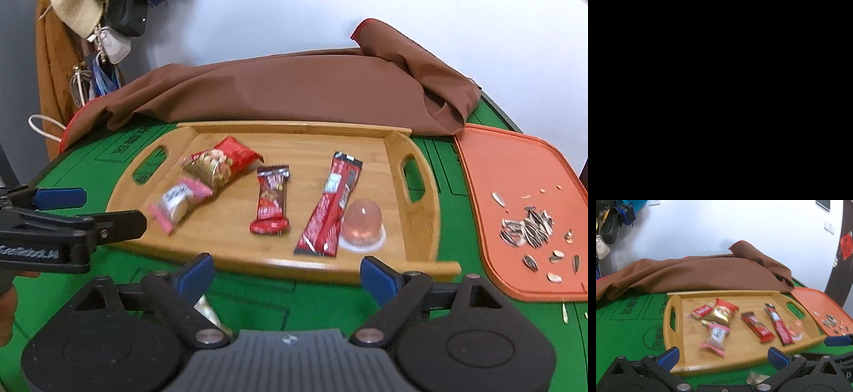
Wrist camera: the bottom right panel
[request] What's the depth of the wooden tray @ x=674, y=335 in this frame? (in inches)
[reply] 9.3 inches
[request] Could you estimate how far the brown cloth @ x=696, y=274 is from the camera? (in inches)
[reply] 16.5 inches
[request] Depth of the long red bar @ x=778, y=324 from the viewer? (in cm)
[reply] 30.6 centimeters
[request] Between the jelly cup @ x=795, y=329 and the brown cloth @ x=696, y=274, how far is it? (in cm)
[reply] 33.2 centimeters
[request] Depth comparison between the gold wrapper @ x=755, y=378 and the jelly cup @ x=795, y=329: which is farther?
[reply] The jelly cup
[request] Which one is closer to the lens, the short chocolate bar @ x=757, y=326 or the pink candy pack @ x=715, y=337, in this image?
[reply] The pink candy pack
